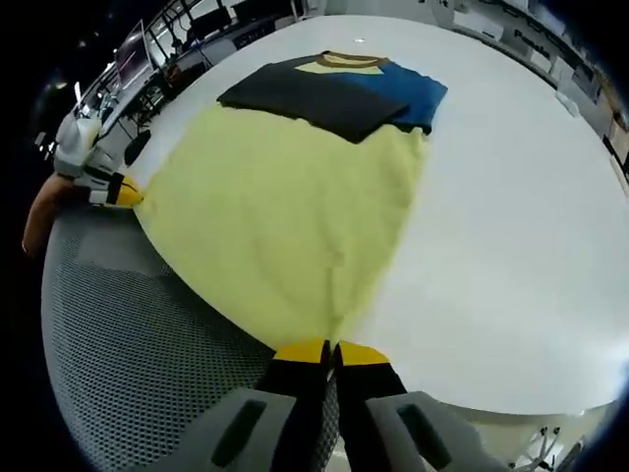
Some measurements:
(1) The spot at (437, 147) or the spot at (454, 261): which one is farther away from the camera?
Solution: the spot at (437, 147)
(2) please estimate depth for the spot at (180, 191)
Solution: 20.5cm
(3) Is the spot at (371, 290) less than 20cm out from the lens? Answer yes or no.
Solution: yes
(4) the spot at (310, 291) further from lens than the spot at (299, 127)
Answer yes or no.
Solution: no
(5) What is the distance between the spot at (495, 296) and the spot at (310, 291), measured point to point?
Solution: 14.8cm
